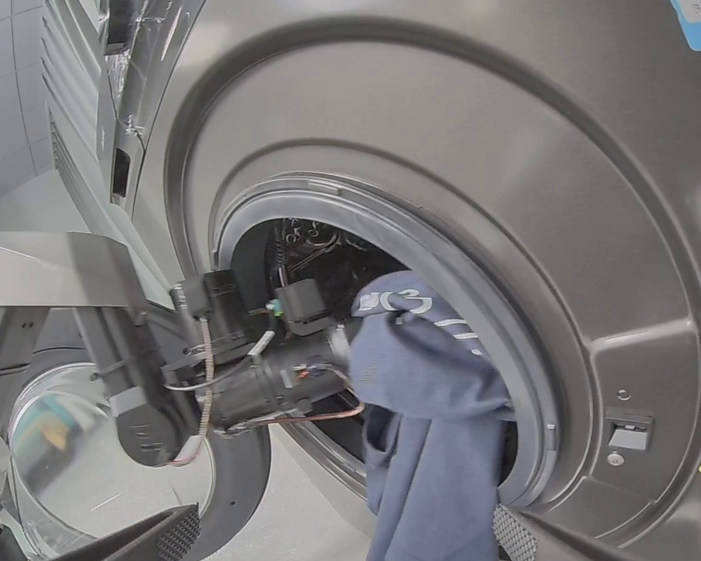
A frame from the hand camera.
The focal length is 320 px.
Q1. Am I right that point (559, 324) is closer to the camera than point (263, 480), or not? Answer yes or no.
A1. Yes.

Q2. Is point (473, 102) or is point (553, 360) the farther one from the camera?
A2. point (553, 360)

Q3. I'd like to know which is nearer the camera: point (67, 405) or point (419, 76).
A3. Point (419, 76), it seems.

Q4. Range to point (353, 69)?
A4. Close to 0.109 metres.

